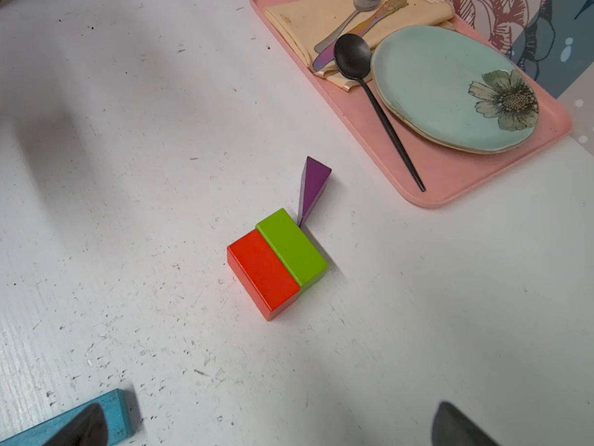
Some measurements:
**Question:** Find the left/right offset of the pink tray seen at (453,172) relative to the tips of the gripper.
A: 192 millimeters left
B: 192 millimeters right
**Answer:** B

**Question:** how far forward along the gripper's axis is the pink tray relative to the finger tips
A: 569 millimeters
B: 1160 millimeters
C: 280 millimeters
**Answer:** C

